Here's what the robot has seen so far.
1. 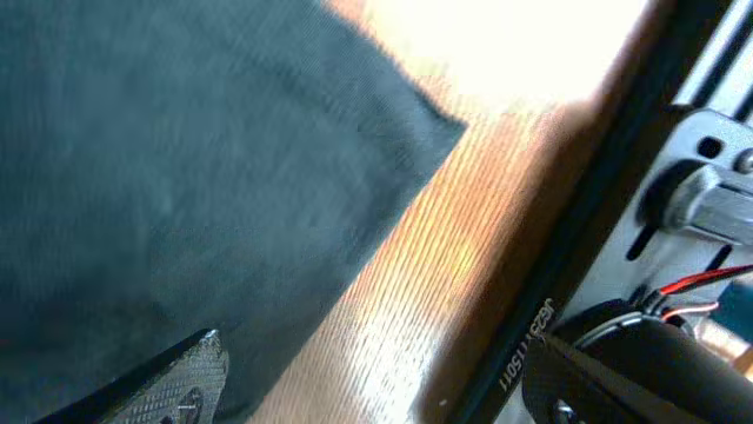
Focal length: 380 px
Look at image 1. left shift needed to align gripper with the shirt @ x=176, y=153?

Yes

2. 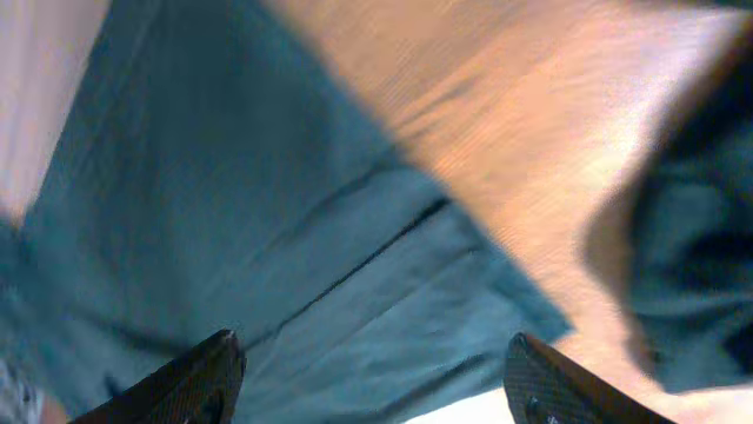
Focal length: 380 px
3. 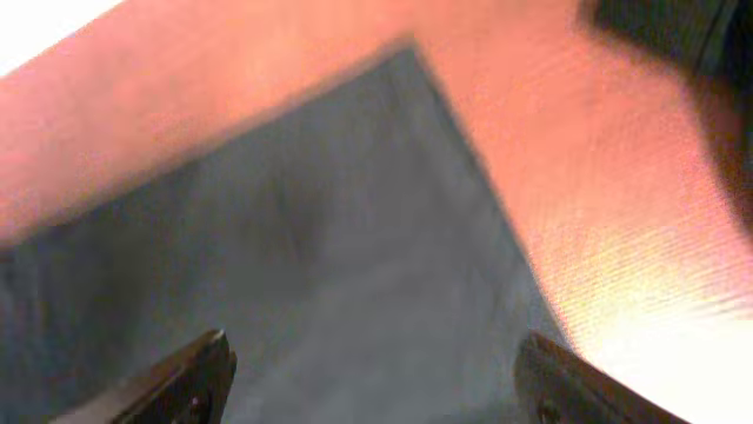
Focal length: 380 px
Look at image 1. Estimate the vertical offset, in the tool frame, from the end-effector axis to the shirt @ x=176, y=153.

Up: 1.5 inches

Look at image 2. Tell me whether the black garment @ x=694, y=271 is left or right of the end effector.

Right

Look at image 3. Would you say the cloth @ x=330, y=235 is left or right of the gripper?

Left

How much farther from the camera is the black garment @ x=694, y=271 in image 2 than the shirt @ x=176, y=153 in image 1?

2.9 inches

